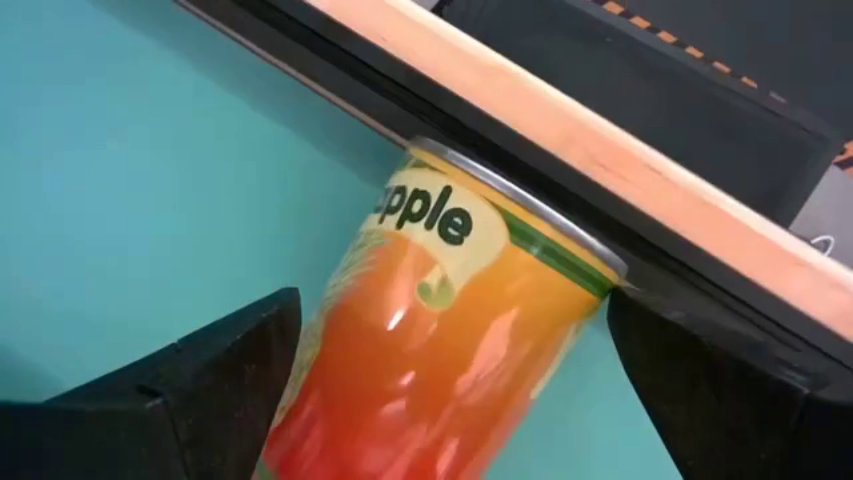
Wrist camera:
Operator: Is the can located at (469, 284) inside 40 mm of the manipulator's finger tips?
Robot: Yes
